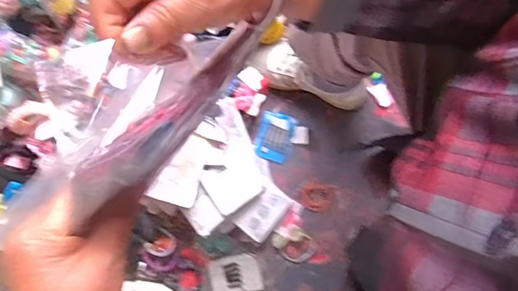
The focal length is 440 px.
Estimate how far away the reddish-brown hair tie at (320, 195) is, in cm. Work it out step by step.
Edges: (300, 196), (335, 196)
Actual size ~ 6.4 cm
Apparent size = 335 - 300 = 35 px
Depth = focal length * actual size / apparent size = 440 * 6.4 / 35 = 80.5 cm
